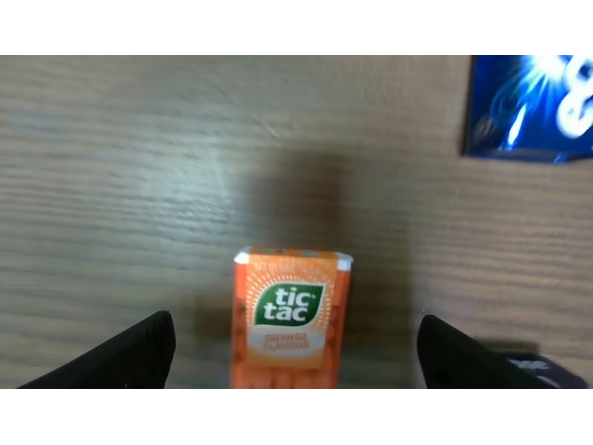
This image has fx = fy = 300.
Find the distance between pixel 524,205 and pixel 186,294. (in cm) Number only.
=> 13.4
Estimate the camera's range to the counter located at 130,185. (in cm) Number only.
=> 10.6
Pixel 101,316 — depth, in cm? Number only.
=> 11.0
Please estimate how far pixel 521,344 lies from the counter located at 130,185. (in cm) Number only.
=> 16.4
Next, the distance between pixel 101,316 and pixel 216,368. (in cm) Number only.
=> 4.7
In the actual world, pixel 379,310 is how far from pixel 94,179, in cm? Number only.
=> 11.6
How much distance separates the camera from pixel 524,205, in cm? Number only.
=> 11.6
